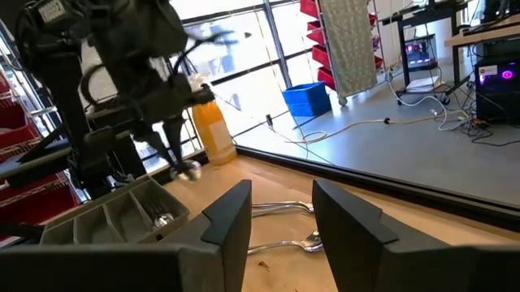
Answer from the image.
**Question:** Tell me which way, left or right, the TCP should go for the spoon at <311, 244>.
**Answer:** right

**Question:** To have my jaws aim straight at the spoon at <311, 244>, which way in my camera view: up or down?
**Answer:** down

**Question:** How far off is the spoon at <311, 244> from whoever took this picture? (Unit: cm) Number only.
**Answer:** 34.5

